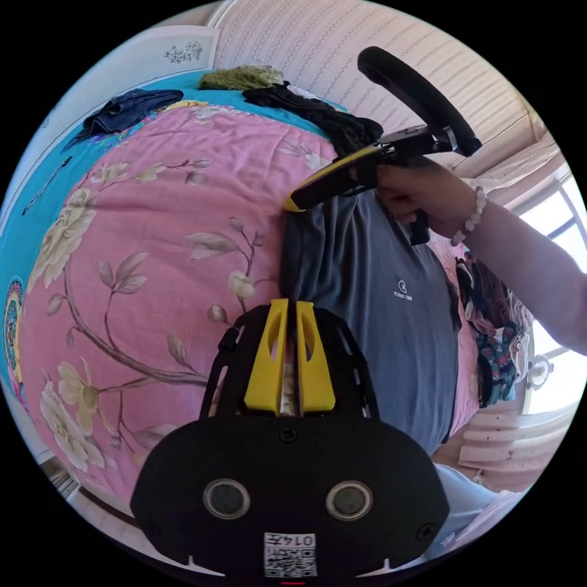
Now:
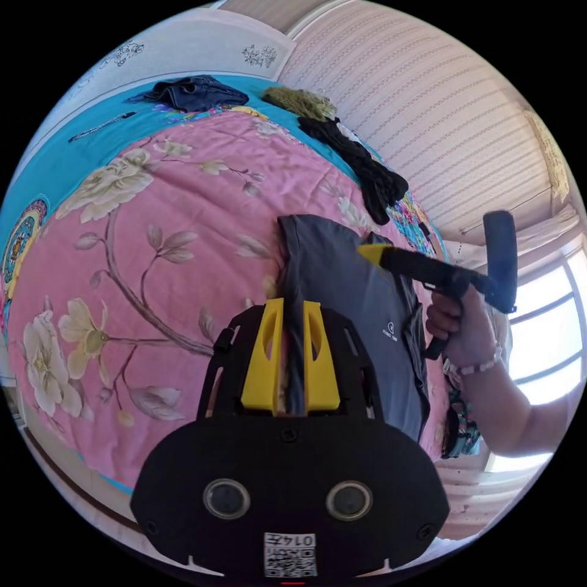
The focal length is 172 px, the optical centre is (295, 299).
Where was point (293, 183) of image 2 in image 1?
[246, 155]
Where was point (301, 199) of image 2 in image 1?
[260, 170]
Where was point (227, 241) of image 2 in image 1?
[177, 247]
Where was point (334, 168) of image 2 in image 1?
[294, 128]
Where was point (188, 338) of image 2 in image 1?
[165, 370]
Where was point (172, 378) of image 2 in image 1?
[165, 414]
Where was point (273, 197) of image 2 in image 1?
[223, 177]
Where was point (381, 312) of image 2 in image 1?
[387, 272]
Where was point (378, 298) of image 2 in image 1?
[380, 256]
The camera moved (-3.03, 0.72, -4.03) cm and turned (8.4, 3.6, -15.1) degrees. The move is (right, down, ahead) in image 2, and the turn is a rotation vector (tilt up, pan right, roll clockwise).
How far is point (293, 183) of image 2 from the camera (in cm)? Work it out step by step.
Match in image 1: (246, 155)
Lens distortion: too large to triangulate
Depth ≈ 27.9 cm
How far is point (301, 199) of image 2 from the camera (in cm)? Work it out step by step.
Match in image 1: (260, 170)
Lens distortion: too large to triangulate
Depth ≈ 27.6 cm
